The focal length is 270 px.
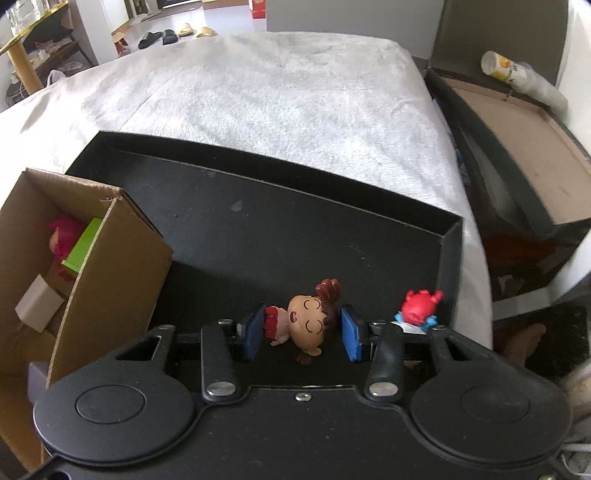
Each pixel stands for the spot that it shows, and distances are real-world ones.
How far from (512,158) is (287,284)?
0.30 meters

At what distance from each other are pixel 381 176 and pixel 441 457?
0.24m

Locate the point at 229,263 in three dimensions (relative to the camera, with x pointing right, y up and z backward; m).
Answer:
(-0.058, -0.004, -0.207)

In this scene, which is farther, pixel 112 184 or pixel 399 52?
pixel 399 52

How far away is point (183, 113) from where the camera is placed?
28.5cm

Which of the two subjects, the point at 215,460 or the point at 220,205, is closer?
the point at 215,460

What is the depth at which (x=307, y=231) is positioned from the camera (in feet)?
0.72

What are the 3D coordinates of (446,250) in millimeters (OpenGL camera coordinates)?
(117, 6, -203)

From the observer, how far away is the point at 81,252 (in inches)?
5.75

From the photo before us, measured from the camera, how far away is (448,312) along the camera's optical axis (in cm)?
16.7

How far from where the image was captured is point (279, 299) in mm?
195

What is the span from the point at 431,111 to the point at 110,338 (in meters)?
0.40

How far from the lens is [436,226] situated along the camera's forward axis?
0.21 metres

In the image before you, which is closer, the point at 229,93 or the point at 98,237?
the point at 98,237

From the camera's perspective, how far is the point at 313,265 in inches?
8.12

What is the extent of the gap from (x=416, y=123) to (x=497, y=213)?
14.1 cm

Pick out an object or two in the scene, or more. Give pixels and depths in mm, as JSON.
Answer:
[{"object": "paper cup", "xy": [499, 67], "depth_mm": 322}, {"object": "open dark case", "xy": [517, 166], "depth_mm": 234}, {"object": "black tray", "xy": [296, 229], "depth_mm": 219}]

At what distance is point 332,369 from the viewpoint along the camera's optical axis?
17.3cm
